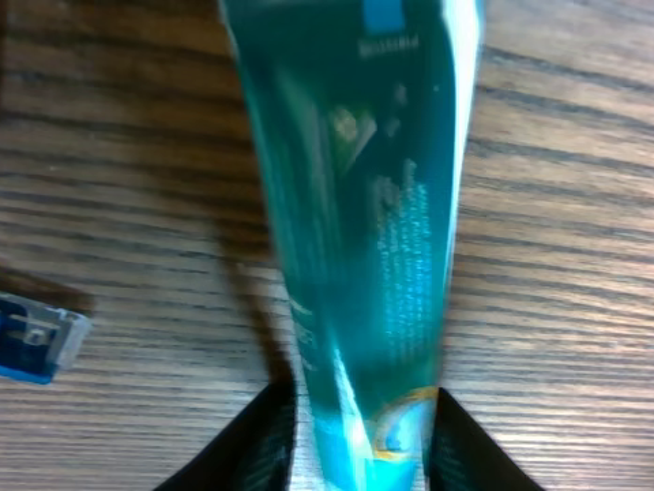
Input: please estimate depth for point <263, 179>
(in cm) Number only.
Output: 6.8
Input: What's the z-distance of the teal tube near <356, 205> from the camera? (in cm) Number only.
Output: 6.4
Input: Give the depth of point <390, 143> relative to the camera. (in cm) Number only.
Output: 6.0
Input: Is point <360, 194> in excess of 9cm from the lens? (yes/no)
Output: No
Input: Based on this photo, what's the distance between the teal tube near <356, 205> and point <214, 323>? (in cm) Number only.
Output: 3.8
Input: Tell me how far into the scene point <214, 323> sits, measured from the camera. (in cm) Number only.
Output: 8.4
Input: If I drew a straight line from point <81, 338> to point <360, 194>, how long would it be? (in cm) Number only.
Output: 6.1
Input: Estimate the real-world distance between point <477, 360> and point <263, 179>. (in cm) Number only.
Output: 5.8
